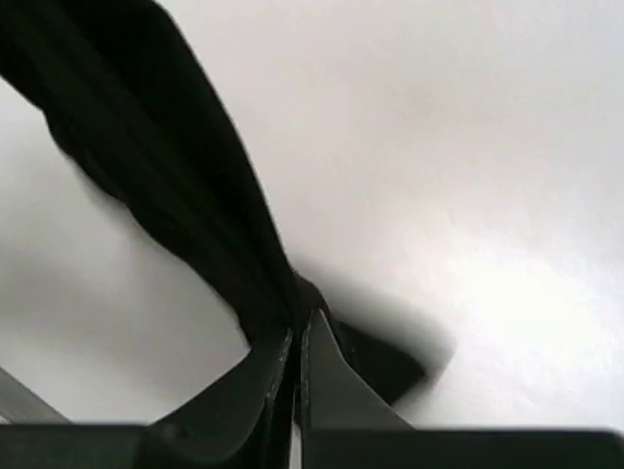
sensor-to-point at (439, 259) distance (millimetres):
451
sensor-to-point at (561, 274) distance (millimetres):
421
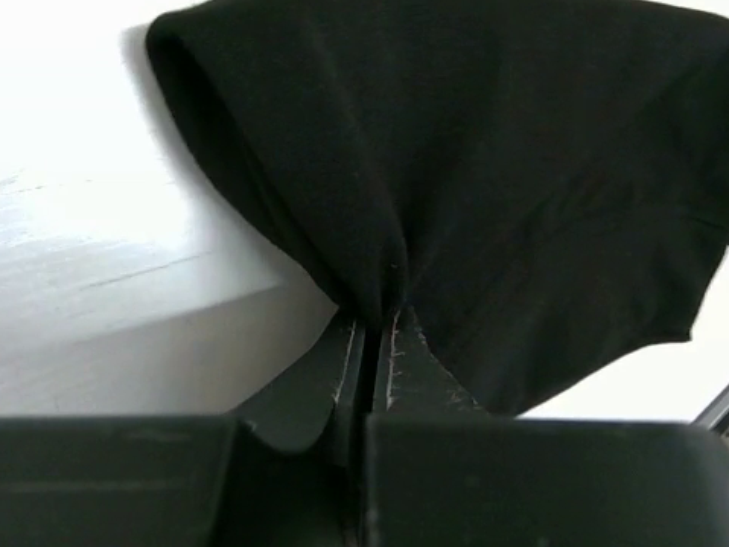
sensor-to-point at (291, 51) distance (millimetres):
131
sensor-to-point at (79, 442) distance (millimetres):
35
